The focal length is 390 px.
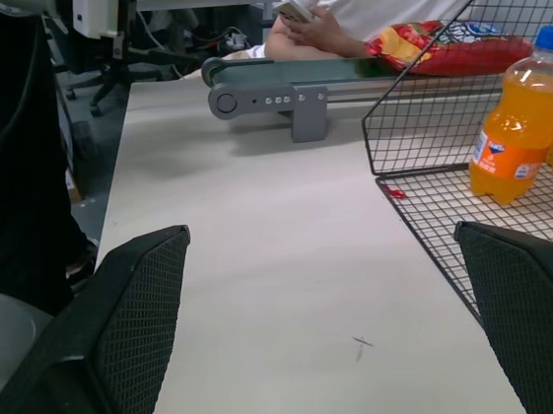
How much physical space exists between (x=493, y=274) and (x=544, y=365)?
21mm

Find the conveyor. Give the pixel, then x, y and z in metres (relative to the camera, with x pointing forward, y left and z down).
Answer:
(272, 88), at (0.445, 0.004, -0.135)

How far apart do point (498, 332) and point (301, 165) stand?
37.7 cm

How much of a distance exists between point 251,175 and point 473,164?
0.760 ft

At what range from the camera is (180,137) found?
50.1cm

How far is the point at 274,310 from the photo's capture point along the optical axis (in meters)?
0.284

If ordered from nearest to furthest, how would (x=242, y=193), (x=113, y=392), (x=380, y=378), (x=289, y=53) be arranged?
(x=113, y=392) < (x=380, y=378) < (x=242, y=193) < (x=289, y=53)

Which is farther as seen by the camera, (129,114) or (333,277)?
(129,114)

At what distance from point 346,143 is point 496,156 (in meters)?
0.181

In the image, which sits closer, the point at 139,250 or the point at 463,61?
the point at 139,250

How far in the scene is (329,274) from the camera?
31.4cm

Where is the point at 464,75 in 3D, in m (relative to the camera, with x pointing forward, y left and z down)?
(0.502, -0.247, -0.173)

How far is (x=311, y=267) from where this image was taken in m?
0.320

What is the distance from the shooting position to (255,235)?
0.352 meters

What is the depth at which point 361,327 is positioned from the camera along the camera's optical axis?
0.273 metres

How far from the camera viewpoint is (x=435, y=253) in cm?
33.4

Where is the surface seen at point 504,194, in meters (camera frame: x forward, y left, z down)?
(0.378, -0.227, -0.012)

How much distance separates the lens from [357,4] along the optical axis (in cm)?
90.8
